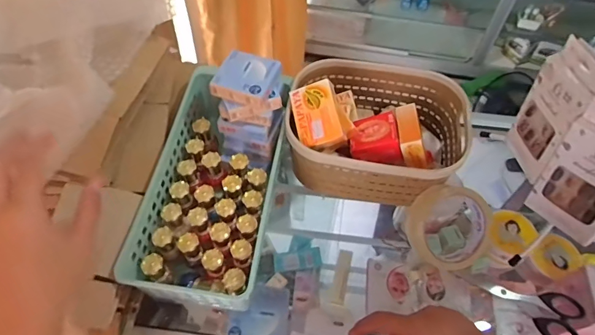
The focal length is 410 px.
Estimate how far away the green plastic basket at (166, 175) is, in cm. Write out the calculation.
Edges: (214, 67), (125, 284)
Physical size ≈ 28.2 cm
Size in pixels = √((214 − 125)² + (284 − 67)²) = 235 px
Distance from the camera = focal length × physical size ÷ size in pixels = 410 × 28.2 ÷ 235 = 49.2 cm
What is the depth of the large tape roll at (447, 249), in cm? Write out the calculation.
Edges: (403, 222), (491, 222)
Physical size ≈ 10.6 cm
Size in pixels = 491 − 403 = 88 px
Distance from the camera = focal length × physical size ÷ size in pixels = 410 × 10.6 ÷ 88 = 49.4 cm
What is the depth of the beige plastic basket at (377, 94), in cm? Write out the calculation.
Edges: (285, 131), (471, 131)
Physical size ≈ 24.2 cm
Size in pixels = 471 − 285 = 186 px
Distance from the camera = focal length × physical size ÷ size in pixels = 410 × 24.2 ÷ 186 = 53.3 cm
